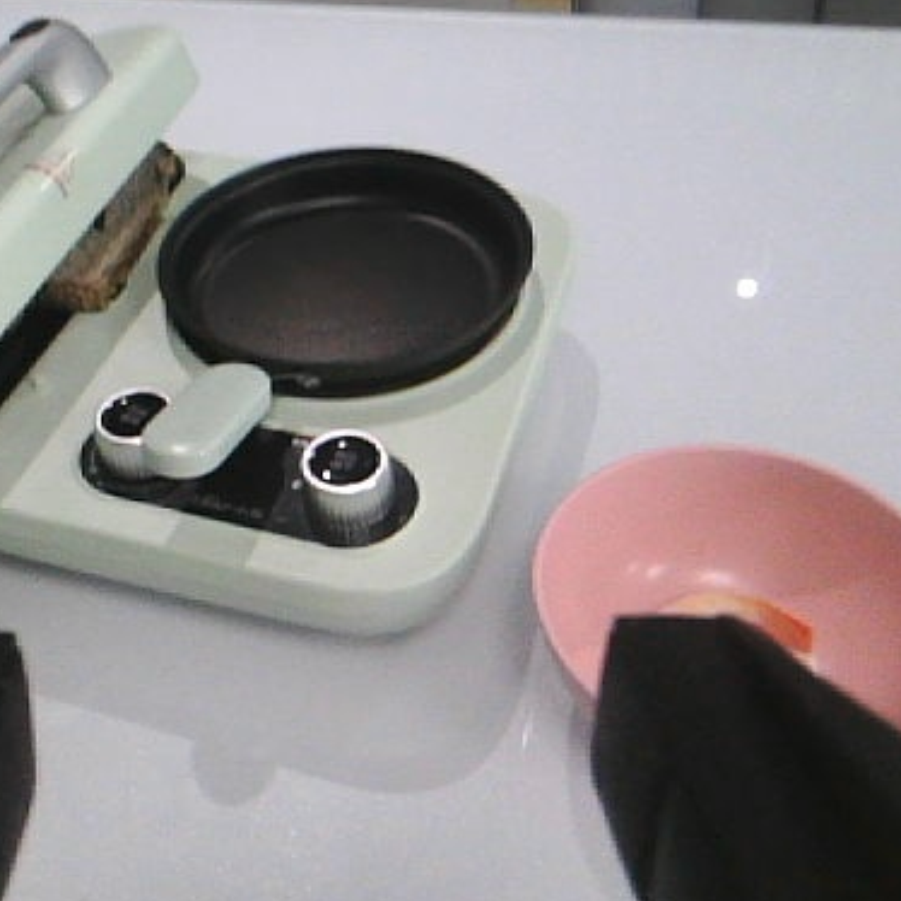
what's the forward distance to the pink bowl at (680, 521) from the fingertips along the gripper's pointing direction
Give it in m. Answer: It's 0.289 metres.
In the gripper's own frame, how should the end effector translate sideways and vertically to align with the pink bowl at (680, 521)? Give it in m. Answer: It's 0.138 metres right and 0.126 metres down in the gripper's frame.
